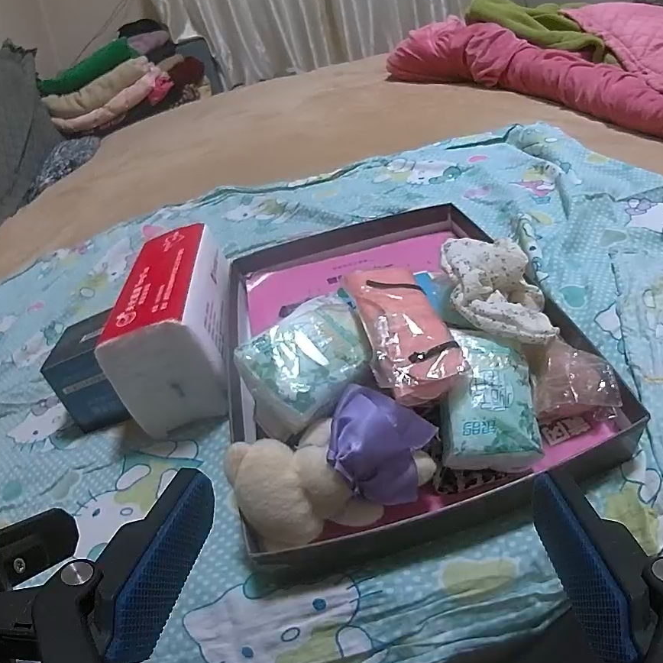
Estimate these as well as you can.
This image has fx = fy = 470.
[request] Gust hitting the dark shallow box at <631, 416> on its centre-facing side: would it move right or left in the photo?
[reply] Right
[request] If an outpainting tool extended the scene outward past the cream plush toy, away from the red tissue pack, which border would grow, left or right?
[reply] Right
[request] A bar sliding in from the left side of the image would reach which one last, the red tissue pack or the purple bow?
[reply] The purple bow
